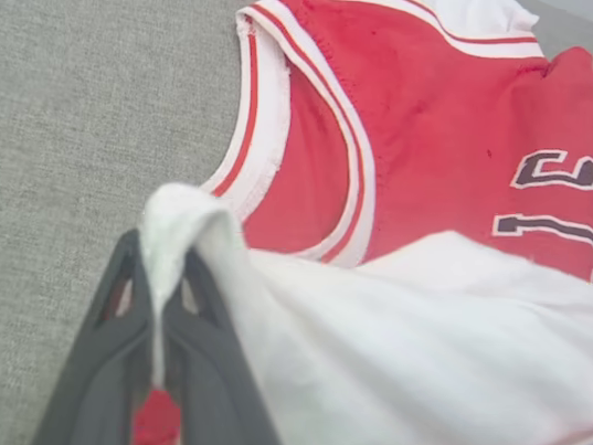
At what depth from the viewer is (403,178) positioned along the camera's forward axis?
0.260 meters

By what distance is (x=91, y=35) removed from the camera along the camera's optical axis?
23.4 centimetres

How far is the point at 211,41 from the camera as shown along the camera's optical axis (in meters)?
0.266

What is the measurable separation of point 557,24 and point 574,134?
0.191 metres

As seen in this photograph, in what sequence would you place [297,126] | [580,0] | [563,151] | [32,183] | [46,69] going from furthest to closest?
1. [580,0]
2. [563,151]
3. [297,126]
4. [46,69]
5. [32,183]

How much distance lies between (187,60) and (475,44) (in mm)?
176

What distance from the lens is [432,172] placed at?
269 mm

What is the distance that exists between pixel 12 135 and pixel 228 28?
0.133 m

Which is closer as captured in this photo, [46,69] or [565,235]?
[46,69]

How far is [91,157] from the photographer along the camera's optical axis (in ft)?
0.653

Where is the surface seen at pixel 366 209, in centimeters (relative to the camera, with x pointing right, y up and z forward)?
(2.8, 0.6, 23.6)

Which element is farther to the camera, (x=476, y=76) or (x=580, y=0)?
(x=580, y=0)

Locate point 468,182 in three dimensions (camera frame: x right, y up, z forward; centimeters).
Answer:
(8.0, 1.9, 28.0)

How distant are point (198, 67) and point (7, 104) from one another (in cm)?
9.1

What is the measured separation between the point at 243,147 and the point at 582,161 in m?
0.165

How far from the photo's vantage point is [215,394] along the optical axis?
69 millimetres

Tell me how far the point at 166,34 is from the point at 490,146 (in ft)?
0.569

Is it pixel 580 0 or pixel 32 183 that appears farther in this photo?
pixel 580 0

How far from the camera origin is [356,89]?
273 mm

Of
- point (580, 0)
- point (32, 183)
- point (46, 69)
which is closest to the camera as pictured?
point (32, 183)

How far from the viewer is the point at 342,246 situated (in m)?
0.221

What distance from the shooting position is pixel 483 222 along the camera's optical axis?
26.8 cm

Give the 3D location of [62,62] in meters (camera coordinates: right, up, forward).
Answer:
(-0.100, 0.070, 0.218)
